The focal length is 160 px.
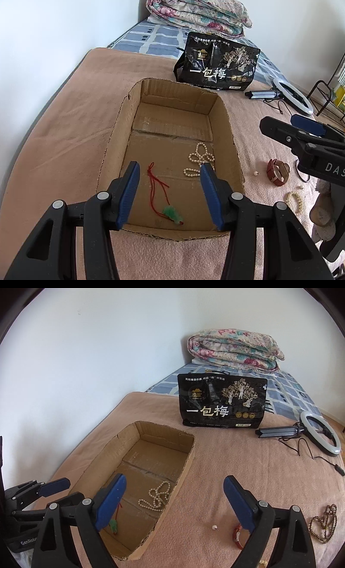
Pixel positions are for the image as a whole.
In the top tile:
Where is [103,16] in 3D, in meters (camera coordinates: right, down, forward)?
(-0.251, -0.440, 0.392)

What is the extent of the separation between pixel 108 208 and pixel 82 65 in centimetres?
44.3

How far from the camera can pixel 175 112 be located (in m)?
0.325

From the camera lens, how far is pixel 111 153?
0.193m

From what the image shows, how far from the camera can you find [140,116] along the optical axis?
297mm

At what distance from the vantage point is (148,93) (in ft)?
1.019

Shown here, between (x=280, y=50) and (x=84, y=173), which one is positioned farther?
(x=280, y=50)

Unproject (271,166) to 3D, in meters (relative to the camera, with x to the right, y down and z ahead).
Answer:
(0.206, 0.059, 0.277)

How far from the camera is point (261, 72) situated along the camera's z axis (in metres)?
0.654

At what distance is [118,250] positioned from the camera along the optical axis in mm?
164

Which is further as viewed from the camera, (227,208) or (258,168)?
(258,168)

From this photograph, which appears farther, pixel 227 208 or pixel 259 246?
pixel 259 246

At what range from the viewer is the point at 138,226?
7.23 inches

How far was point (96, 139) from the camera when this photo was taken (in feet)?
0.833

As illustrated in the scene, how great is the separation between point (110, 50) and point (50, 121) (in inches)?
12.50

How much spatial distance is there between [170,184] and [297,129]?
18.5cm

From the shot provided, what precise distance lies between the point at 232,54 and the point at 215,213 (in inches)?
15.86
